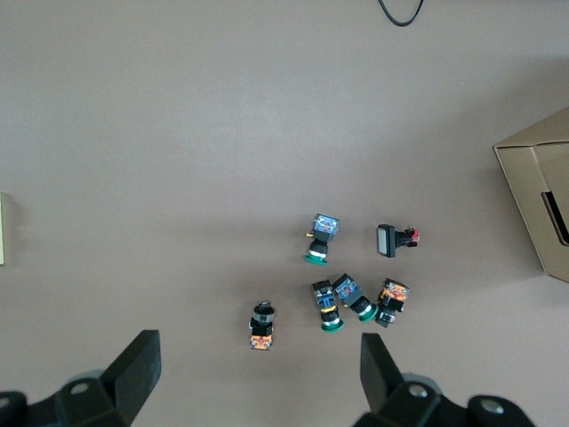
Out of the load switch at (3, 229) and the surface at (21, 408), which one is the farther away?
the load switch at (3, 229)
Judge whether the surface at (282, 59) lies more than 100 cm away from the camera. (yes/no)
no
110 cm: is the surface at (356, 226) farther than that from the camera? (yes/no)
no
I'm wondering how far the surface at (356, 226) is from the surface at (282, 59).
approximately 29.3 cm
